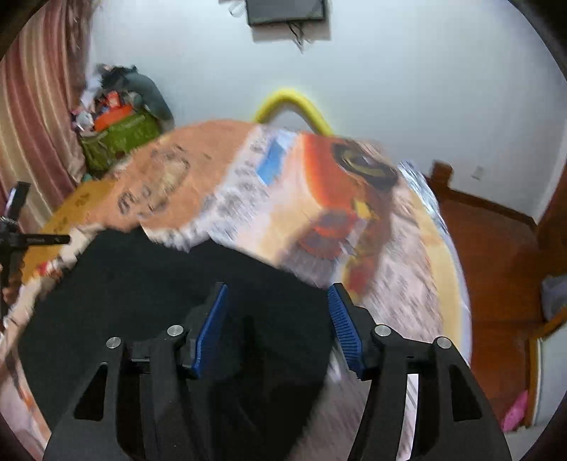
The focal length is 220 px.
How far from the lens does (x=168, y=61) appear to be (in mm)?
970

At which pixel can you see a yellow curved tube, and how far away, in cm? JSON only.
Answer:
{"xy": [294, 103], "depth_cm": 105.2}

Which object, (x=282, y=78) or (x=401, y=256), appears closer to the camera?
(x=401, y=256)

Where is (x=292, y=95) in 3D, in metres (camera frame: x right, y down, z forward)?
(0.084, -0.762, 1.018)

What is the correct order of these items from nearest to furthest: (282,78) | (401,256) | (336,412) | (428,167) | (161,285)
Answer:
(336,412) → (161,285) → (401,256) → (282,78) → (428,167)

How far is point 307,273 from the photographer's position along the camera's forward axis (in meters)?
0.204

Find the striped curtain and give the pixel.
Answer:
(32, 117)

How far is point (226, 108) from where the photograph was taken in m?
1.180

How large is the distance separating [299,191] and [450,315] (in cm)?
30.7

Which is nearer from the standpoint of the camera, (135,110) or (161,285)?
(161,285)

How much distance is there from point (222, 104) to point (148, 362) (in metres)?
1.435

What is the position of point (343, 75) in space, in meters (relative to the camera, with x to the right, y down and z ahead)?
(0.342, -0.826, 0.868)

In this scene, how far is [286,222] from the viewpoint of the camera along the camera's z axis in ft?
0.956

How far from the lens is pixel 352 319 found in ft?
0.271

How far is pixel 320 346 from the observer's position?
0.142 m

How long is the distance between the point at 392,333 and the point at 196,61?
1.523 m

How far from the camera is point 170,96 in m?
1.177

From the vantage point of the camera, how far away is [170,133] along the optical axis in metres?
0.560

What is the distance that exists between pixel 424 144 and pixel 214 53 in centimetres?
133.2

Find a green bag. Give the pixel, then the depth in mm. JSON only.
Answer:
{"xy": [117, 138], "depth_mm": 1036}
